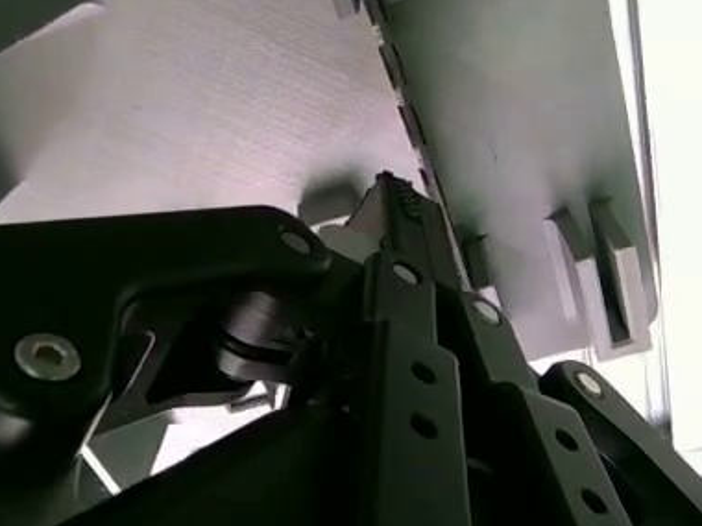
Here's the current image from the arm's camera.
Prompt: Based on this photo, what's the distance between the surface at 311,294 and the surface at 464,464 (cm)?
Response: The distance is about 4.2 cm.

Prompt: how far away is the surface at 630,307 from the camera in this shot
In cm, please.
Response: The surface at 630,307 sits about 19.0 cm away.

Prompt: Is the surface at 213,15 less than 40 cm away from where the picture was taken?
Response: yes

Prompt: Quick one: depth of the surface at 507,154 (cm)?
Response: 19.4 cm.

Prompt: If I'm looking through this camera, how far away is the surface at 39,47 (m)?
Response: Close to 0.181 m.

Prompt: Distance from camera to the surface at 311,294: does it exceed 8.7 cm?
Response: yes

